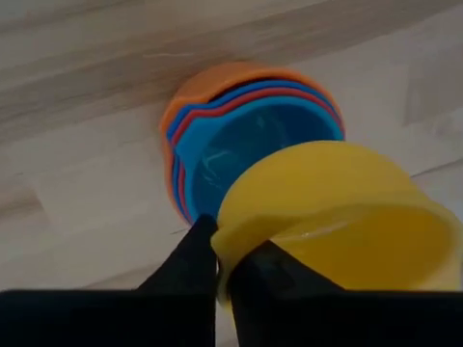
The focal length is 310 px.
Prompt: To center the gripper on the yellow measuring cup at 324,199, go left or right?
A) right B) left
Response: A)

